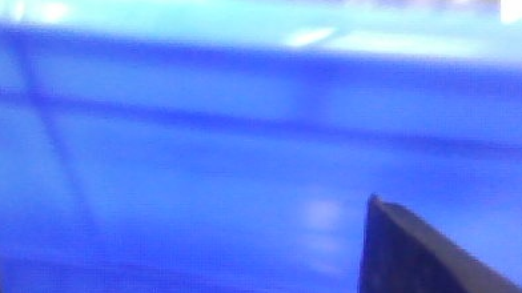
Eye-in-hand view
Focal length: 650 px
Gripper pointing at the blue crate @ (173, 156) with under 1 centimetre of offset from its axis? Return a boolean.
false
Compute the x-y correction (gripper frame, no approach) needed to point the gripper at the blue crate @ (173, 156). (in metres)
left: 0.001 metres, down: 0.021 metres
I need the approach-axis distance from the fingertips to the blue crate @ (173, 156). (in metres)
0.081 metres
